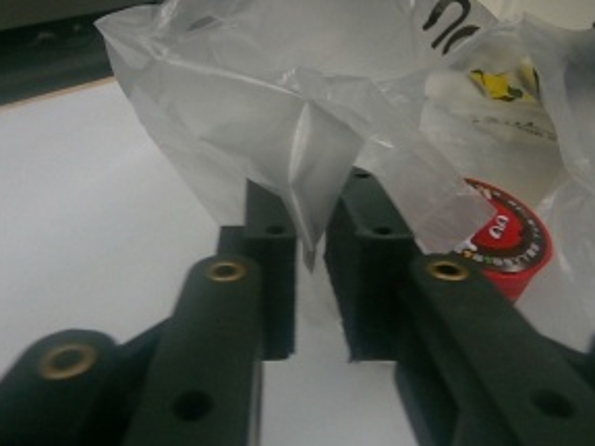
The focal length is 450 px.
pixel column 94, row 100 camera depth:
36.7 cm
distance from camera to pixel column 46, row 196:
27.9 cm
distance camera to pixel column 372, row 293:
8.7 cm
depth to pixel column 1, row 125:
32.5 cm
shallower of pixel column 554, row 276 and pixel column 390, row 241:
Pixel column 390, row 241
range to pixel column 276, row 415:
19.9 cm
